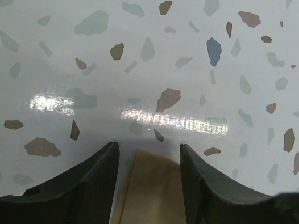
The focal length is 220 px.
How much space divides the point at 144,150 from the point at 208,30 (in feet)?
0.34

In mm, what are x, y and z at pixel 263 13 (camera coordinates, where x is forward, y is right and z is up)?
(179, 96, 83)

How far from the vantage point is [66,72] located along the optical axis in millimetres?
147

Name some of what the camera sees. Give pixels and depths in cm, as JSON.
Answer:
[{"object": "beige cloth", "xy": [149, 201], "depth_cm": 15.8}]

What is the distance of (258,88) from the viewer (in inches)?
7.03

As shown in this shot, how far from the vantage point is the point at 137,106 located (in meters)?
0.16

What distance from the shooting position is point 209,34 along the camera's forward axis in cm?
16.8

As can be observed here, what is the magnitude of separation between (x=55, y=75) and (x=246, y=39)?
0.15m

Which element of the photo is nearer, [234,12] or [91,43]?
[91,43]

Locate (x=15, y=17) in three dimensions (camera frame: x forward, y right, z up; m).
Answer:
(0.140, -0.083, 0.058)

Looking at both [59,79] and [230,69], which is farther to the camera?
[230,69]

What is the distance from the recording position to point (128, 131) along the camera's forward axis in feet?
0.51

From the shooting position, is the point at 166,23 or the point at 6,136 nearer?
the point at 6,136

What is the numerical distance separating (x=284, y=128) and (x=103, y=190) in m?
0.16

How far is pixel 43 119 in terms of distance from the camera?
0.473 feet

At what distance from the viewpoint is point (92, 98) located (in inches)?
5.93

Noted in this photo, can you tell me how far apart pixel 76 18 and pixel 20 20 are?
3.3 cm

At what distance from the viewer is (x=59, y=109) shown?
0.15 m
